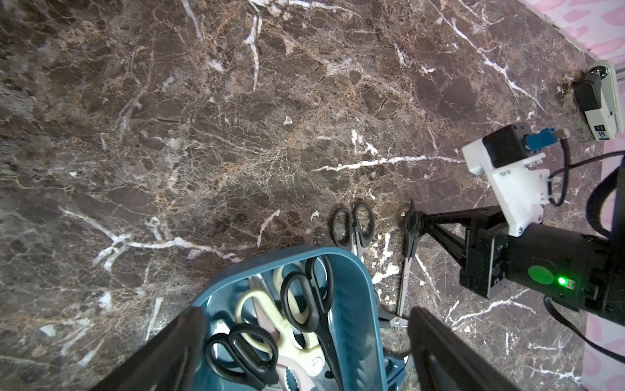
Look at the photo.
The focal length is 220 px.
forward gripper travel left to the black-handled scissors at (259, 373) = 4.7cm
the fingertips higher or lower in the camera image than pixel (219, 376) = higher
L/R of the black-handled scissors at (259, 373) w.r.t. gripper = left
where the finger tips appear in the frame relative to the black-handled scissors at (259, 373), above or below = above
